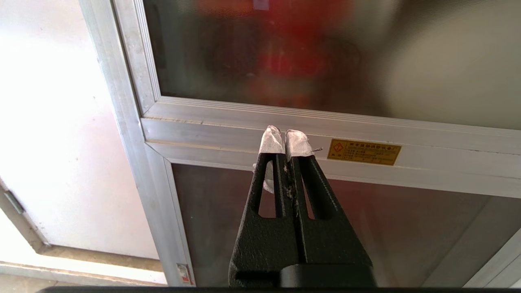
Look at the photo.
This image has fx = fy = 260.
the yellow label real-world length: 92 millimetres
